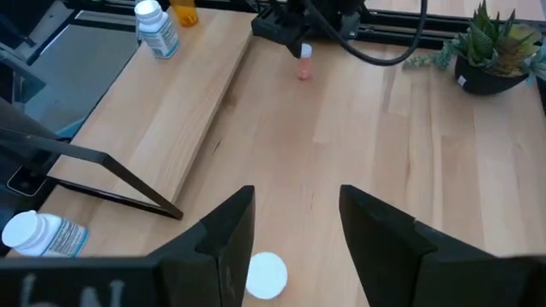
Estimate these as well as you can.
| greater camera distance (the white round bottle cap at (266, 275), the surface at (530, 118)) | surface at (530, 118) |
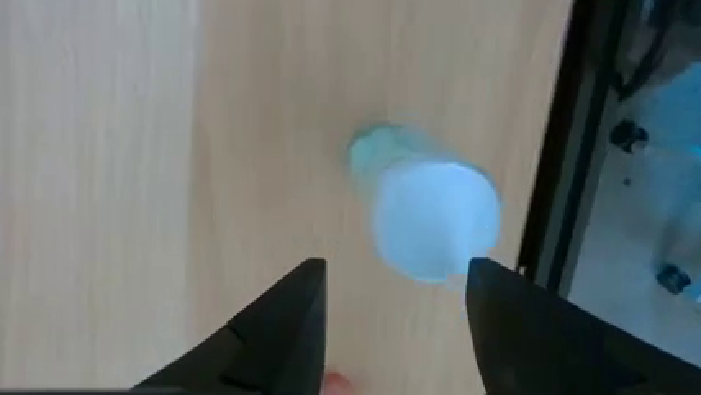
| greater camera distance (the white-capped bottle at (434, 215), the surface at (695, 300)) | surface at (695, 300) |
